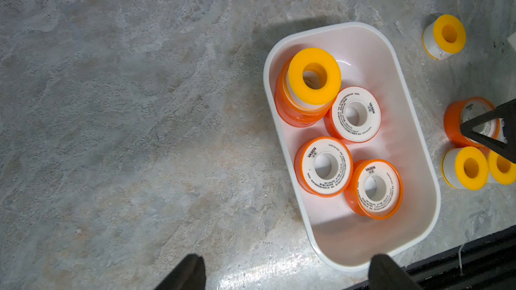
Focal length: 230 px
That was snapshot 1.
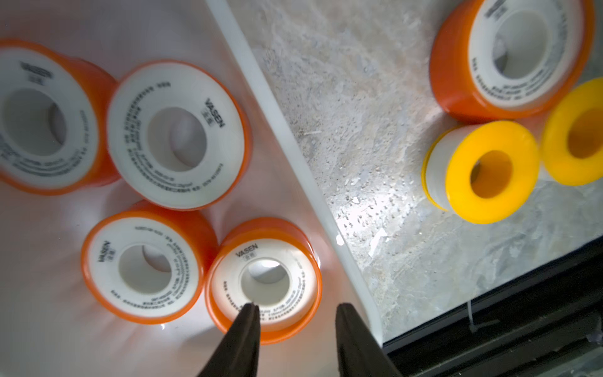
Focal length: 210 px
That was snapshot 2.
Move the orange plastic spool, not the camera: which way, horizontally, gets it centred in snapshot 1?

left

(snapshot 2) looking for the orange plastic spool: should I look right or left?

left

